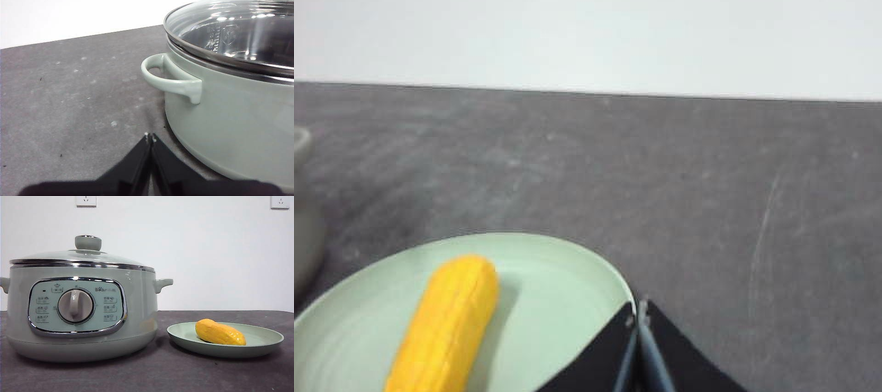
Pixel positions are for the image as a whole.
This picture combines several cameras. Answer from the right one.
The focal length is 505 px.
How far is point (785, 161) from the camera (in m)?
0.559
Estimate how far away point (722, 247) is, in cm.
41.4
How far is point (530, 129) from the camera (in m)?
0.658
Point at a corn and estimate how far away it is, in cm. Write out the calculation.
Location: (442, 334)
Edges: (408, 327), (477, 352)
Size in the image = √((477 − 408)² + (352 − 327)²) = 73 px
Actual size ≈ 4.0 cm
Depth = focal length × actual size ÷ size in the image = 505 × 4.0 ÷ 73 = 27.7 cm
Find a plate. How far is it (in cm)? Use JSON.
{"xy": [561, 286], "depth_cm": 35.7}
